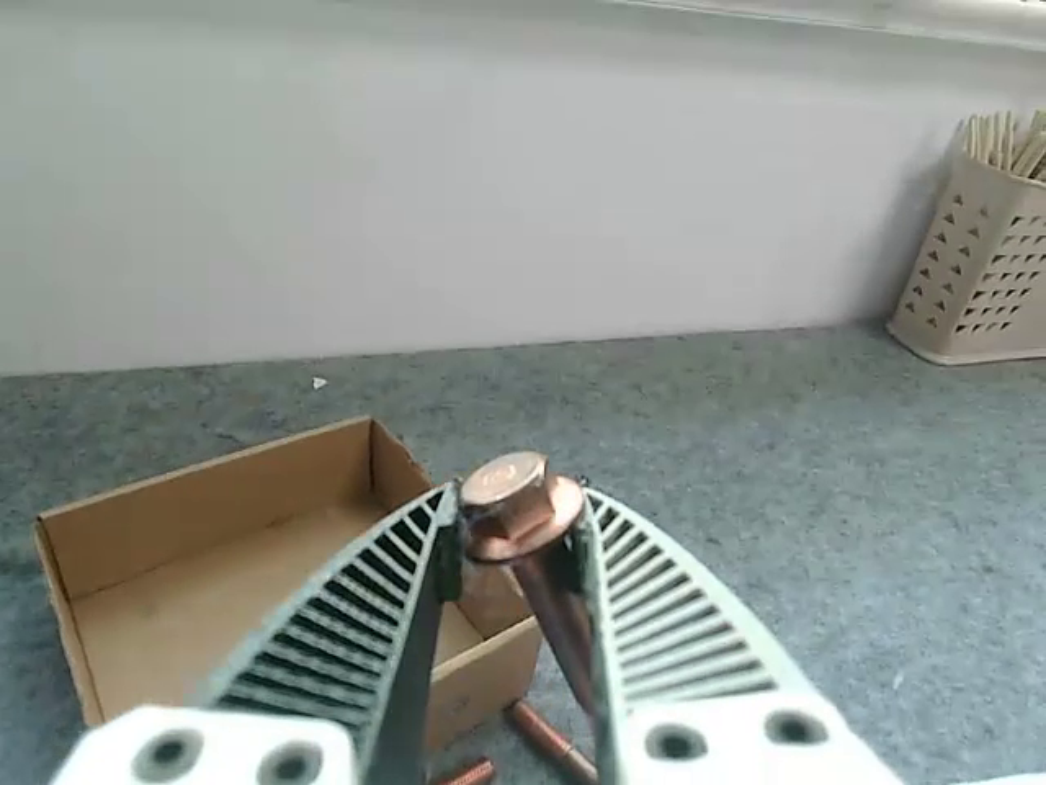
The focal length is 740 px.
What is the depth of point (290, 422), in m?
0.457
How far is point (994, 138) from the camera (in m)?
0.606
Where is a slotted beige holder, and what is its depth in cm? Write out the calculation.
Position in the image: (987, 247)
Opposite edges: (958, 363), (1023, 180)
Span in the image = sqrt((1023 - 958)^2 + (363 - 180)^2) = 194 px
Physical span ≈ 16.0 cm
Depth = focal length * physical span / span in the image = 740 * 16.0 / 194 = 61.0 cm
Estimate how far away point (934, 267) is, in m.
0.632
